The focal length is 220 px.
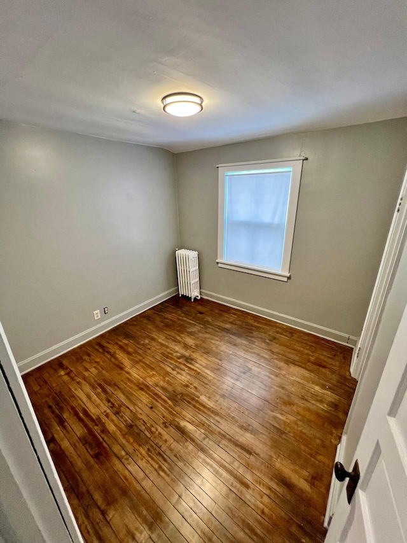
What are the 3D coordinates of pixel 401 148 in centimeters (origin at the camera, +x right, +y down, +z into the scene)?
(167, -103, 182)

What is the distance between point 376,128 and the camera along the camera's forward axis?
1885 millimetres

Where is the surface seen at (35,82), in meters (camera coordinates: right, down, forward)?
(-0.91, -1.03, 1.17)

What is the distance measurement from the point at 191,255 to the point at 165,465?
2.45 meters

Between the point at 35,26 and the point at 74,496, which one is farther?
the point at 74,496

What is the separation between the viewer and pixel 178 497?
1.28 m

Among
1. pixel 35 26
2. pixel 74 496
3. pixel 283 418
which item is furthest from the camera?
pixel 283 418

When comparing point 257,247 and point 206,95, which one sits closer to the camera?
point 206,95

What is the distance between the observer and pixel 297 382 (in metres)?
2.05

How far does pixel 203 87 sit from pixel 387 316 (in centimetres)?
159

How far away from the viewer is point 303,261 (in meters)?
2.57

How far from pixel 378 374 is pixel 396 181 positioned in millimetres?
1799

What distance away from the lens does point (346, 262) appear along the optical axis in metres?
2.30

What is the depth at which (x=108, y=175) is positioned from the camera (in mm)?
2514

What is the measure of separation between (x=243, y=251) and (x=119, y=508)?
2654 millimetres

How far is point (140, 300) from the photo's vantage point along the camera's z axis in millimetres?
3246

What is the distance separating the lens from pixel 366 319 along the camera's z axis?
200cm

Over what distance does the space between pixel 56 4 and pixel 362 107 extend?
6.16 ft

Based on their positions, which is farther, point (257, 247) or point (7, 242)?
point (257, 247)

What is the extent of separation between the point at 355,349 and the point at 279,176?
2071mm

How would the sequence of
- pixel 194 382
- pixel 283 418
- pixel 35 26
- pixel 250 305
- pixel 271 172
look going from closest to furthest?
1. pixel 35 26
2. pixel 283 418
3. pixel 194 382
4. pixel 271 172
5. pixel 250 305

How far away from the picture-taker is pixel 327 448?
4.96ft

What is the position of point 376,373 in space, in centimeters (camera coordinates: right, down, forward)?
(81, 48, 101)
